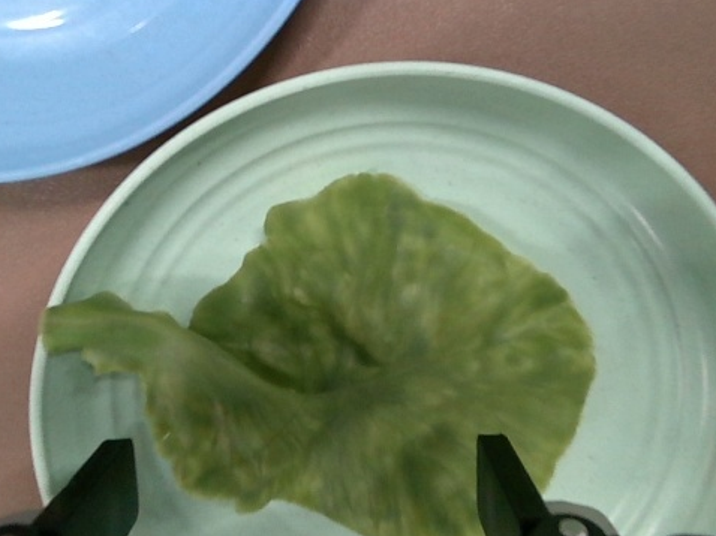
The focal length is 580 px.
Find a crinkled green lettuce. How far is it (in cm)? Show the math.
Position in the image: (373, 357)
Endpoints: (203, 496), (468, 219)
Size in the image = √((468 − 203)² + (496 − 219)²) = 383 px
Real size ≈ 10.3 cm
Distance from the camera = focal length × real size ÷ size in the image = 580 × 10.3 ÷ 383 = 15.6 cm
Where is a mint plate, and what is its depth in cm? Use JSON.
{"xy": [673, 246], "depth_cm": 15.2}
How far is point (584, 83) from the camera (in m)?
0.162
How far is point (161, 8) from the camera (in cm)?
14.9
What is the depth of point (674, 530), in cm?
16.8
